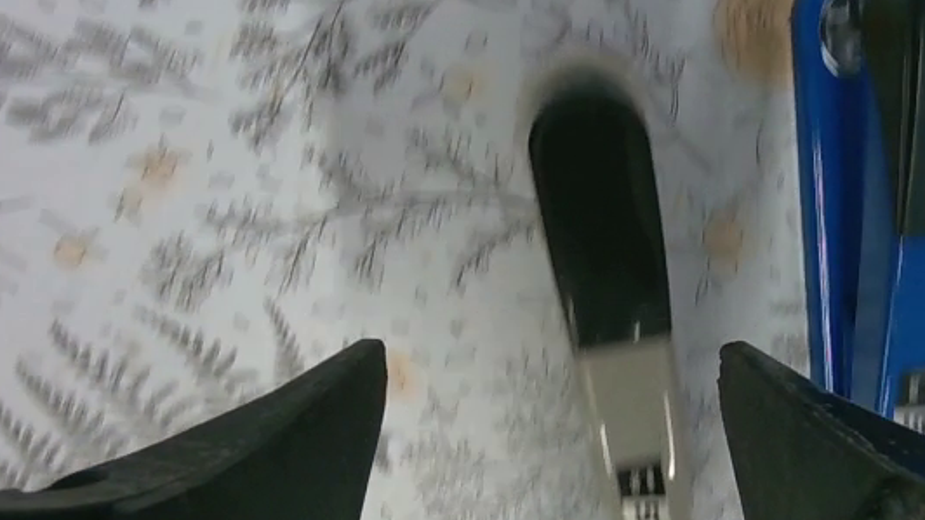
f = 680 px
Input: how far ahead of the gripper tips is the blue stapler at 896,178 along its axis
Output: Only counting the approach direction, the blue stapler at 896,178 is forward of the fingertip plane by 4 cm.
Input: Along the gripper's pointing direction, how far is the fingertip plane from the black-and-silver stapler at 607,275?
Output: To be level with the black-and-silver stapler at 607,275, the gripper must still advance 2 cm.
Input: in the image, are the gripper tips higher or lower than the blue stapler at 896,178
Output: In the image, the gripper tips appear lower than the blue stapler at 896,178.
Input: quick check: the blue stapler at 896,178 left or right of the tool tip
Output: Relative to the end effector, the blue stapler at 896,178 falls on the right.
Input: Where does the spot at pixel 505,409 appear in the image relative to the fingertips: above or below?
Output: The spot at pixel 505,409 appears below the fingertips in the image.
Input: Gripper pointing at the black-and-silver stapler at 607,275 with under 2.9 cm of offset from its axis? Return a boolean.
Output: true
